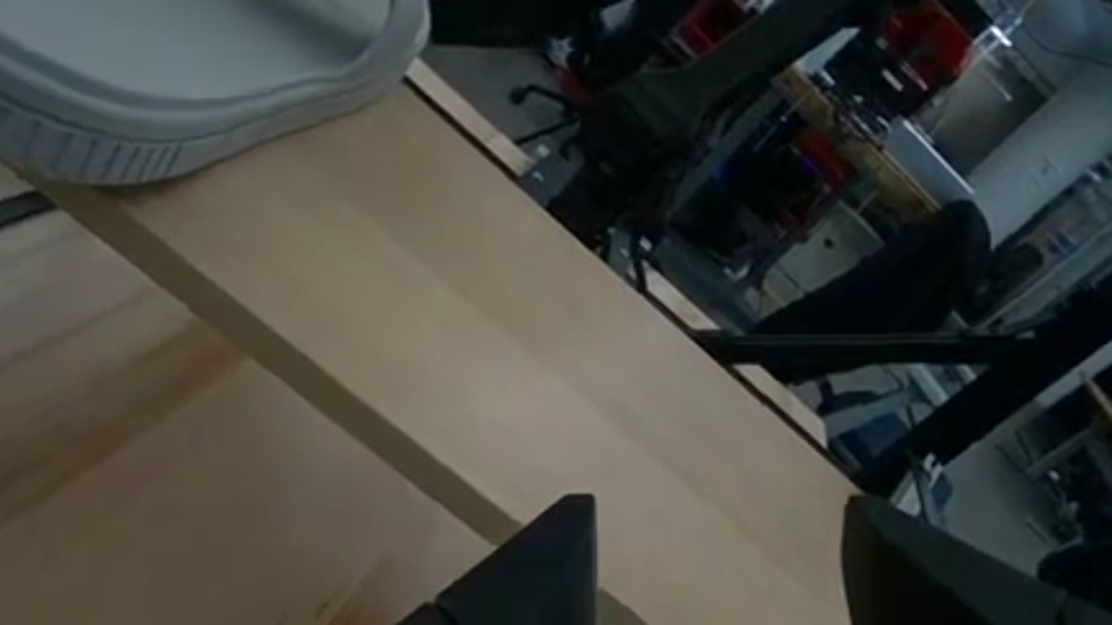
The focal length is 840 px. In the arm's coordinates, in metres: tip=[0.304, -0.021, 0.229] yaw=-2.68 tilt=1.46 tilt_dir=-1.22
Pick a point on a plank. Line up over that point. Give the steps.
Plank: at (351, 248)
Going straight down, the gripper lands: below the picture
Offset right in the picture ≈ -0.065 m
Offset up in the picture ≈ 0.163 m
Picture right, in the arm's axes = (cos(yaw), sin(yaw)) = (cos(-2.68), sin(-2.68)) = (-0.895, -0.445)
Picture up, in the arm's axes = (-sin(yaw), cos(yaw)) = (0.445, -0.895)
Move = offset right * picture right + offset up * picture up = -0.065 * (-0.895, -0.445) + 0.163 * (0.445, -0.895) = (0.131, -0.117) m
New position = tip + move = (0.304, -0.021) + (0.131, -0.117) = (0.435, -0.138) m
Distance to move = sqrt(0.131^2 + (-0.117)^2) = 0.176 m
Lined up before moving (within 0.02 m)? 0.176 >= 0.02, so no
